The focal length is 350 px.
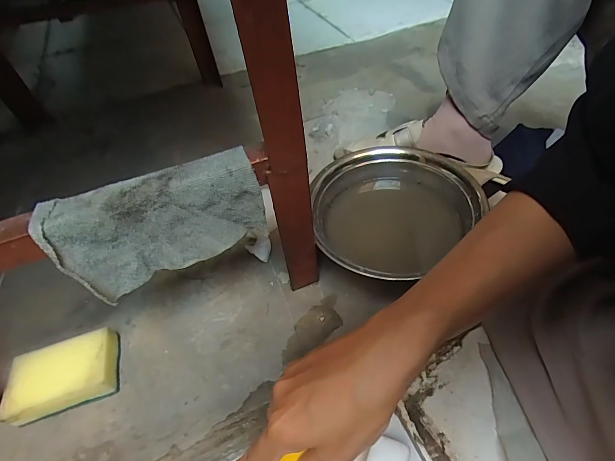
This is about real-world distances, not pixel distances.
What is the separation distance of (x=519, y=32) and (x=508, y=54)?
2.5 centimetres

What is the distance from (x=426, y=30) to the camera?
3.097ft

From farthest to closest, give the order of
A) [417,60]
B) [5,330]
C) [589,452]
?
1. [417,60]
2. [5,330]
3. [589,452]

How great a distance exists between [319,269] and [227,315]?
0.13m

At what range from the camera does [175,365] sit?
419mm

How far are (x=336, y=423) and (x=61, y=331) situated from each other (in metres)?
0.41

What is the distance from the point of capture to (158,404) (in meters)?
0.40

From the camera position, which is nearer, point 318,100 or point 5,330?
point 5,330

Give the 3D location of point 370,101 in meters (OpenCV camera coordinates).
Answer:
(0.139, -0.279, 0.741)

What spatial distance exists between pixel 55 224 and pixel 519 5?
502 mm

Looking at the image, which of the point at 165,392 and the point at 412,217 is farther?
the point at 412,217

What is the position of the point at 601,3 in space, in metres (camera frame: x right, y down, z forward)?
(0.314, -0.243, 0.346)

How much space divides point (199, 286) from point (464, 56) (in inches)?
18.10

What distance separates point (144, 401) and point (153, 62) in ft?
3.04

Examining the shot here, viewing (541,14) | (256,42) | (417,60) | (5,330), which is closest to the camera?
(256,42)

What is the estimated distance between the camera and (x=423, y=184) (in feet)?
1.70

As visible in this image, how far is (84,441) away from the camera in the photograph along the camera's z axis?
37.9 cm

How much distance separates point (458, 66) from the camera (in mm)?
438

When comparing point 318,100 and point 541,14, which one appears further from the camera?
point 318,100

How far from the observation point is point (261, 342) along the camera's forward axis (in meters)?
0.42

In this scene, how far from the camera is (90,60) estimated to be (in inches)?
43.29

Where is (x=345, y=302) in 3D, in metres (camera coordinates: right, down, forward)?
(0.050, 0.094, 0.445)

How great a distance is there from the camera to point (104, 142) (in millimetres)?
726
